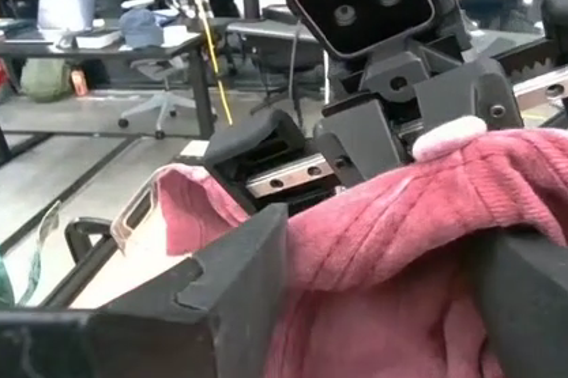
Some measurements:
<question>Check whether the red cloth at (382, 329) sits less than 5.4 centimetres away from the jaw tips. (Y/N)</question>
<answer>Y</answer>
